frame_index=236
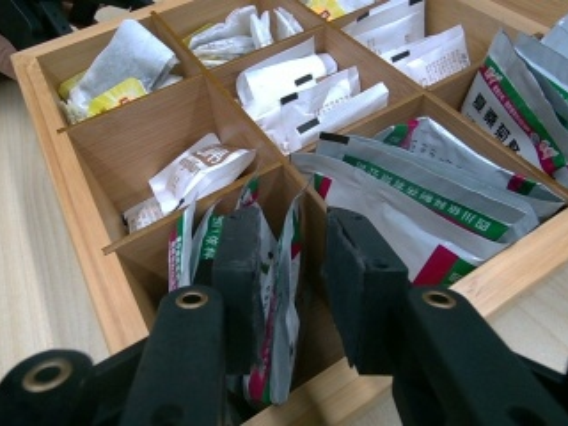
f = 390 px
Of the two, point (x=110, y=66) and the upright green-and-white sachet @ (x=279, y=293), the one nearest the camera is the upright green-and-white sachet @ (x=279, y=293).
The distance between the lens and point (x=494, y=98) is 16.3 cm.
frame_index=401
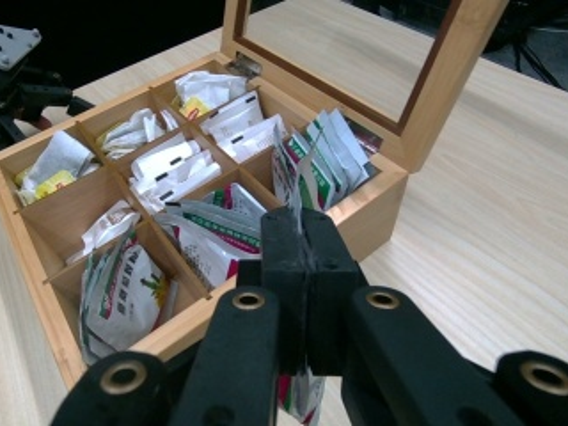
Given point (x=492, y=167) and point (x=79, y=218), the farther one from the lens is point (x=492, y=167).
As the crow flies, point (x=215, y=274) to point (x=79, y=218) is 12.9 cm.
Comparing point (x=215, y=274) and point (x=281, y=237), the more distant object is point (x=215, y=274).
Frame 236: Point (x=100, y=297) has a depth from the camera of 11.6 cm.
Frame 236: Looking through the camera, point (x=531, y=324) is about 18.4 cm away.
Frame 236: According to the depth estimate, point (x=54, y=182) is 14.3 cm from the camera.
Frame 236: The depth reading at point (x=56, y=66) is 20.3 cm.
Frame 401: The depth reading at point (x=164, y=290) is 25.9 cm.
